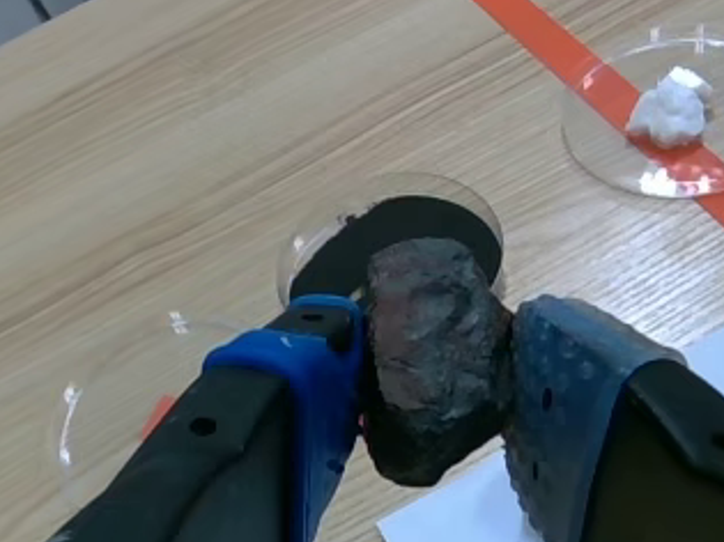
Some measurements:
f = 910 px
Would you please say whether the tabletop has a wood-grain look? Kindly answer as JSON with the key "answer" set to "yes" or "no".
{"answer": "yes"}
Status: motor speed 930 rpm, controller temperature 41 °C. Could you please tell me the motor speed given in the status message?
The motor speed is 930 rpm.
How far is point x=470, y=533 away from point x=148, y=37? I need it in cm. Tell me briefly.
roughly 33.1 cm
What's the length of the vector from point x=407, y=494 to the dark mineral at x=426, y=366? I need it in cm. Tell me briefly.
Around 17.9 cm, point to point.
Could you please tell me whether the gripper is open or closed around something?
The gripper is closed around an object.
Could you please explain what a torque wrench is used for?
A torque wrench is used to tighten bolts or nuts to a specific torque.
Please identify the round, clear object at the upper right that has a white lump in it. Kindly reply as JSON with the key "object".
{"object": "clear shallow dish"}
